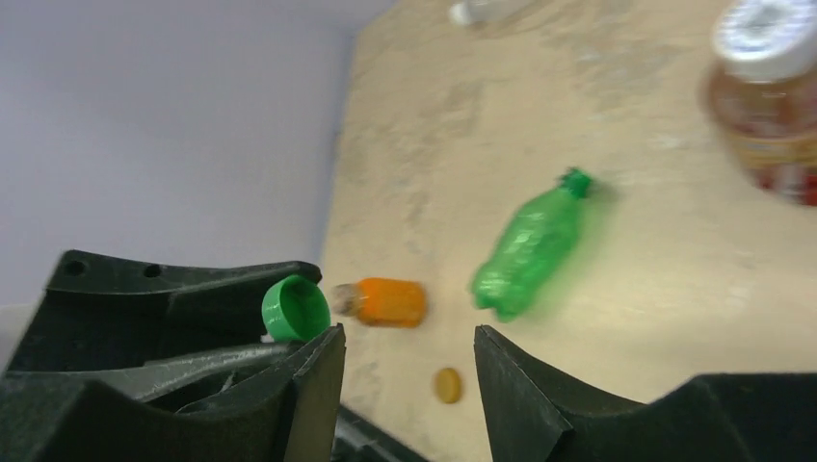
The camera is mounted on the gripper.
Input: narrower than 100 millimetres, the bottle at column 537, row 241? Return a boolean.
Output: true
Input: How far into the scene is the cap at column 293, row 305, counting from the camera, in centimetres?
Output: 17.4
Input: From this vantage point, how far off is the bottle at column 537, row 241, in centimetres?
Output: 37.8
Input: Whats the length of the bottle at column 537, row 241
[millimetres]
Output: 156
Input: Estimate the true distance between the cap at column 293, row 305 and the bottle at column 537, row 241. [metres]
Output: 0.261
